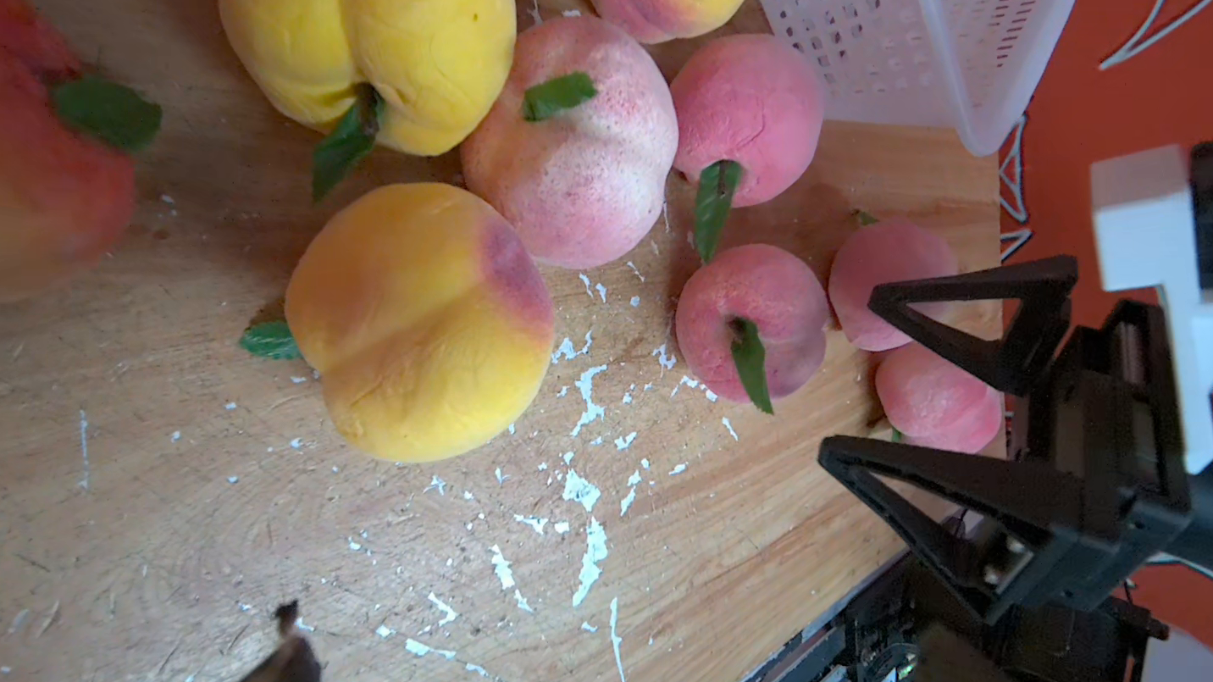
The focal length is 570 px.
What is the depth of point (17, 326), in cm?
15.4
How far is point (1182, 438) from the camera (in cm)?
18.1
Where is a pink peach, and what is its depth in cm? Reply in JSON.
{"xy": [756, 285], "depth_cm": 26.9}
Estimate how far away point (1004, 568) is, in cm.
20.0
